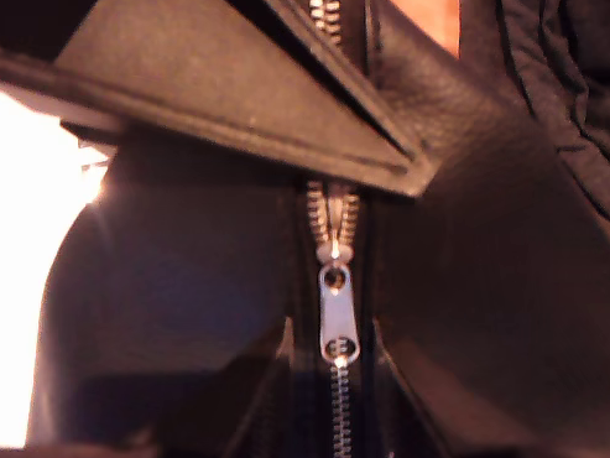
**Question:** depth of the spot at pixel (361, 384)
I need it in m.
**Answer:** Approximately 0.121 meters.

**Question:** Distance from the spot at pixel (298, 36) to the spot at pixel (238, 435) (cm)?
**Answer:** Estimated: 6.8 centimeters.

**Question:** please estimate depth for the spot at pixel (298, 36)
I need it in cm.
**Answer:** I'd say 10.1 centimeters.

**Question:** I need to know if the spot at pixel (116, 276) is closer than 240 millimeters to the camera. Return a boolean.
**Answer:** true

